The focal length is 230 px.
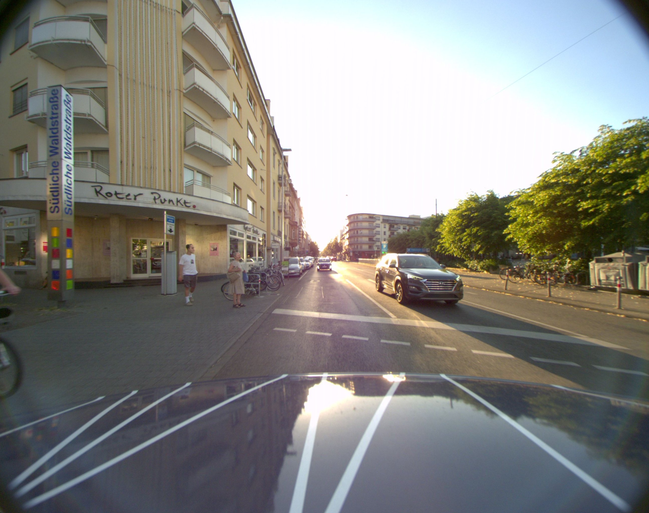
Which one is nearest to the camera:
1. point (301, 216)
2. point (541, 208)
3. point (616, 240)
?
point (616, 240)

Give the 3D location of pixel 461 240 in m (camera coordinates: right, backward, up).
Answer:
(14.39, -24.12, 1.96)

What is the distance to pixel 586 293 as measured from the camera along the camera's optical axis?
33.1 ft

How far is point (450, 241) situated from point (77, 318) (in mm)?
27863

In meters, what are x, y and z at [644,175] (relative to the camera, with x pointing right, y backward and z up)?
(12.11, -8.66, 3.16)

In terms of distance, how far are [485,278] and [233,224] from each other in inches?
717

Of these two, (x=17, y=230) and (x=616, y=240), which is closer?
(x=616, y=240)

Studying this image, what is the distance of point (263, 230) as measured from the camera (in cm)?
2453

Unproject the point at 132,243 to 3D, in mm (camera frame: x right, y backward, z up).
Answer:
(-10568, -12433, 871)

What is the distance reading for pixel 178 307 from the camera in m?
7.14

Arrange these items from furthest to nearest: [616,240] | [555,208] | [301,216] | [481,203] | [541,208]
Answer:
[301,216]
[481,203]
[541,208]
[555,208]
[616,240]

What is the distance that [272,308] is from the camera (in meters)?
7.26

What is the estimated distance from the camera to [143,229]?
12.7 m

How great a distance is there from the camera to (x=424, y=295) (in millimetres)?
6731

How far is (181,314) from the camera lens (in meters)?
6.41

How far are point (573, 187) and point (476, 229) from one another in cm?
938

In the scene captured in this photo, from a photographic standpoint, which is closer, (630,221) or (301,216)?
(630,221)

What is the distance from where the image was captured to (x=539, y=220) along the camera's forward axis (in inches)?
476

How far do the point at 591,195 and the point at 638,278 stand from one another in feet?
14.0

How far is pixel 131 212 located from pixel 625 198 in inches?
869

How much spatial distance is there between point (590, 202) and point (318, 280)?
46.5 ft

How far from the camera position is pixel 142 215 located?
1102cm

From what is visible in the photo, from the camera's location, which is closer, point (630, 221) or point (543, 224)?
point (630, 221)
